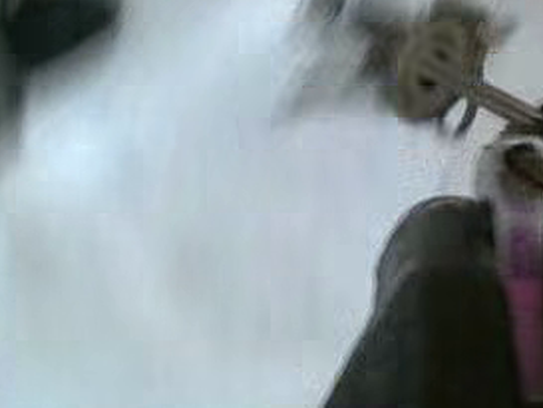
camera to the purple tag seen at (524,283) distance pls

8 cm

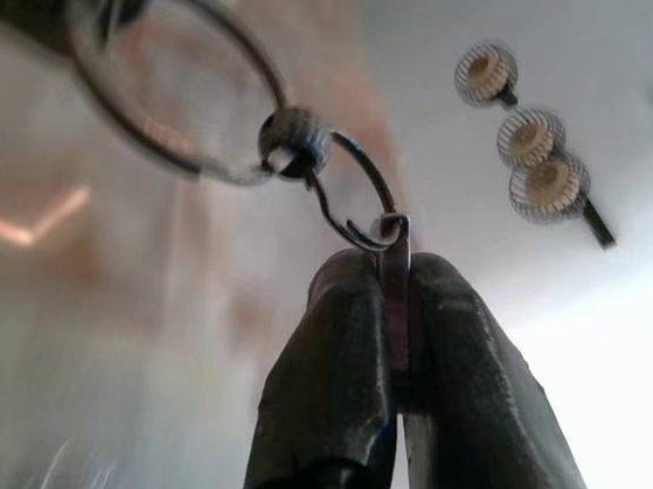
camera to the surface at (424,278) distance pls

8 cm

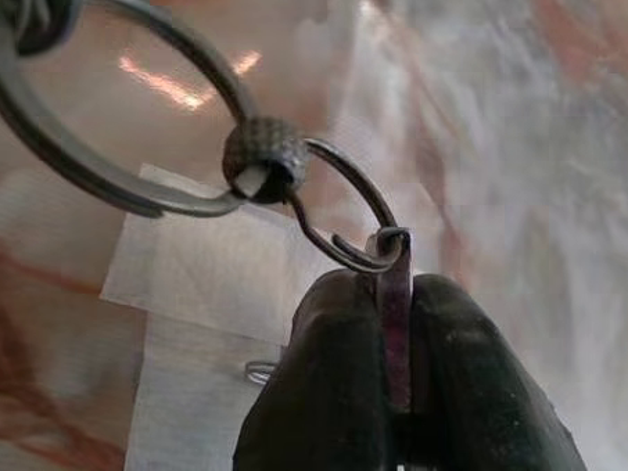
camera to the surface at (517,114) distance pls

25 cm

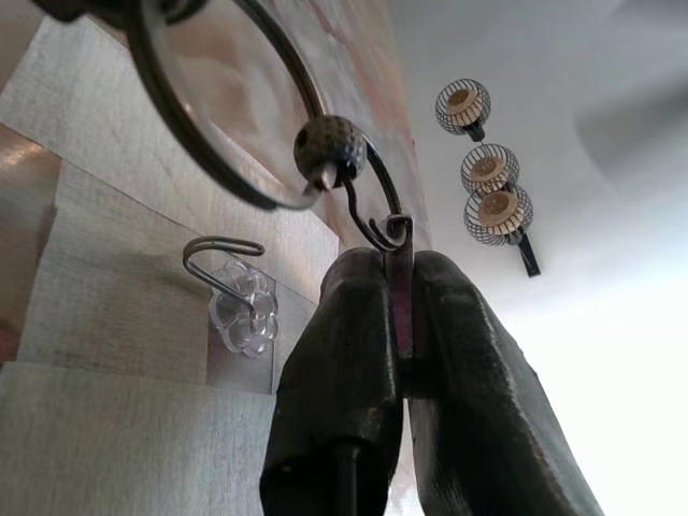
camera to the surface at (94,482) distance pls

8 cm

